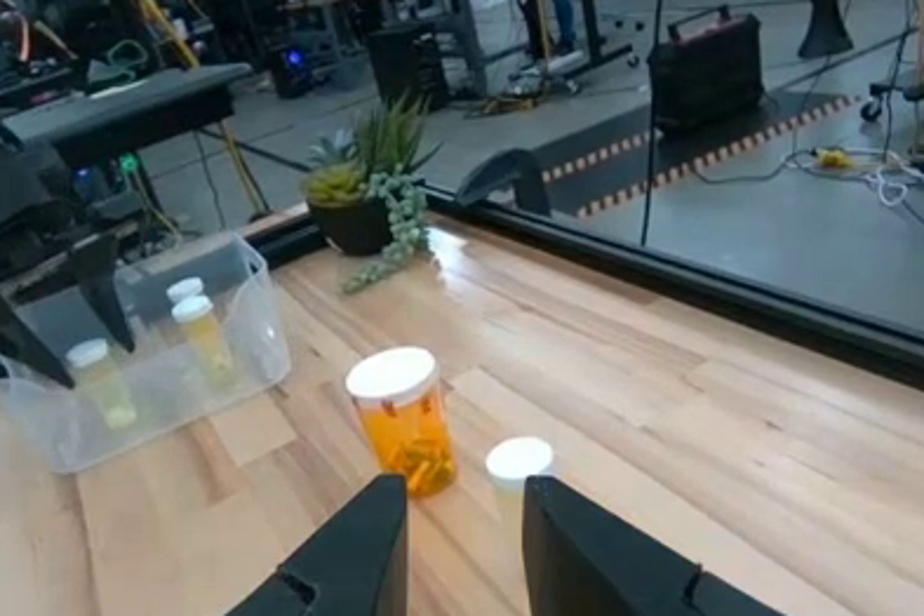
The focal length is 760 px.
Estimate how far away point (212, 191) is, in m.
3.302
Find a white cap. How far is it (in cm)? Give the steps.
Location: (393, 377)
Edges: (346, 377), (436, 377)
Apparent size = 436 - 346 = 90 px
Actual size ≈ 4.7 cm
Distance from the camera = focal length * actual size / apparent size = 760 * 4.7 / 90 = 39.7 cm
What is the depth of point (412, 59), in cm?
444.1
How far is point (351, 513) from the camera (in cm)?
9.1
